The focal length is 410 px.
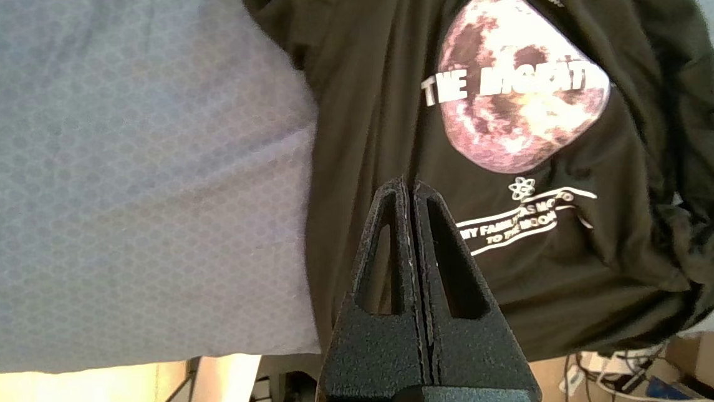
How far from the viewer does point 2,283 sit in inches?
8.54

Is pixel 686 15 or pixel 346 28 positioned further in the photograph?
pixel 686 15

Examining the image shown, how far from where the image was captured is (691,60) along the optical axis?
1.006ft

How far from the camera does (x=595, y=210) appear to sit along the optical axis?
1.022 ft

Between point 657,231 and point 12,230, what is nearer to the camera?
point 12,230

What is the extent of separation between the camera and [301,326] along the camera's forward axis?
0.948ft

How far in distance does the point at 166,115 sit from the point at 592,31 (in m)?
0.29

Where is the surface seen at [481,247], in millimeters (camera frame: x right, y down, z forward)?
(92, 34, 295)

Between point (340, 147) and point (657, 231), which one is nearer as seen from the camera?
point (340, 147)

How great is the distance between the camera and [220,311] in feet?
0.86

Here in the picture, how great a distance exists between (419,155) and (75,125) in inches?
7.46

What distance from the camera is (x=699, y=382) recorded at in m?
1.16

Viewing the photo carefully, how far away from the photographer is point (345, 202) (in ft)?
0.81

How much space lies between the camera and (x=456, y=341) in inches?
3.10

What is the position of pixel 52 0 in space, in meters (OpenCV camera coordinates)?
(-0.140, -0.092, 0.191)

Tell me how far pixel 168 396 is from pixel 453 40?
67.7 centimetres

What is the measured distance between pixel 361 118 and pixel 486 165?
102mm
